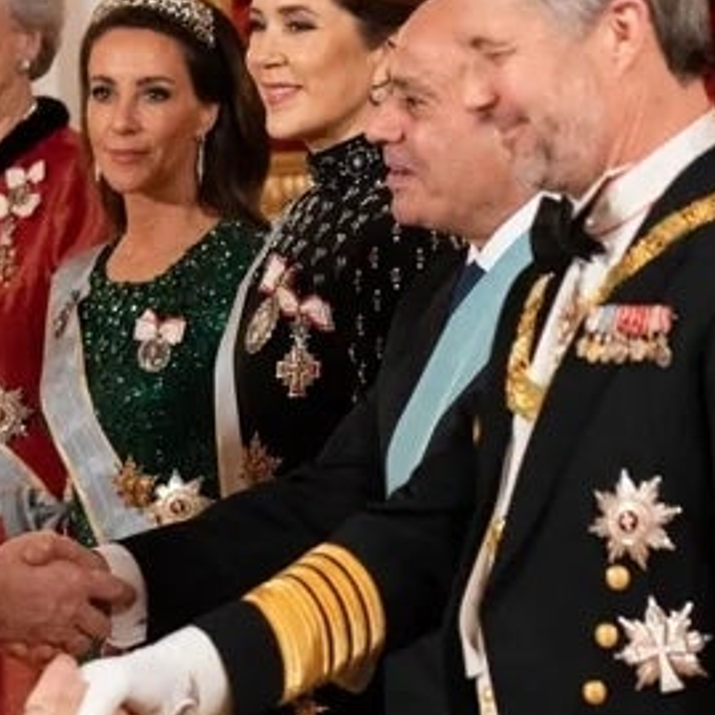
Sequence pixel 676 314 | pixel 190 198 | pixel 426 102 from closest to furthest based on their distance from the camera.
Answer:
pixel 676 314 → pixel 426 102 → pixel 190 198

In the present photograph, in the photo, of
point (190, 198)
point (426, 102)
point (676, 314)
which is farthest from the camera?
point (190, 198)

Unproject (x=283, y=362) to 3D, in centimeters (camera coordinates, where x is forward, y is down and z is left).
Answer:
(406, 1, 7)

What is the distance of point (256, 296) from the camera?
163 inches

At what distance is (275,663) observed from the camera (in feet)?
10.8

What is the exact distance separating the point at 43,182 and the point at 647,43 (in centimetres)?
203

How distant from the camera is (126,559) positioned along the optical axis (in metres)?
3.95

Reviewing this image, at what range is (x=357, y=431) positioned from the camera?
378 centimetres

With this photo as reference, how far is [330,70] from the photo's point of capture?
4.14 m

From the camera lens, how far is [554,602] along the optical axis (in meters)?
2.98

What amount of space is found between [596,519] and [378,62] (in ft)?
4.09

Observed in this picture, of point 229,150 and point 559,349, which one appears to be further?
point 229,150

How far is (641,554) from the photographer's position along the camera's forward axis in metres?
2.92

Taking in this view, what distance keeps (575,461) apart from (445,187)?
2.01 ft

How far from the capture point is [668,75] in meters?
3.04

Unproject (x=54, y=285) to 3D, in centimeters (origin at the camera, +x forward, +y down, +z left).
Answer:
(456, -8, 34)

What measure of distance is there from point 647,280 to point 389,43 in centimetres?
82

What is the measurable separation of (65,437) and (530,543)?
4.86ft

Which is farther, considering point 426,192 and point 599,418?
point 426,192

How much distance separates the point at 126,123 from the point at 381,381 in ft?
2.77

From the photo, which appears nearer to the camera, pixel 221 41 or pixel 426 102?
pixel 426 102

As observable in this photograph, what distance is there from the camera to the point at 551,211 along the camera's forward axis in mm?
3080

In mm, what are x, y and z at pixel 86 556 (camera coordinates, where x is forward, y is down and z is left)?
(4004, 196, 266)
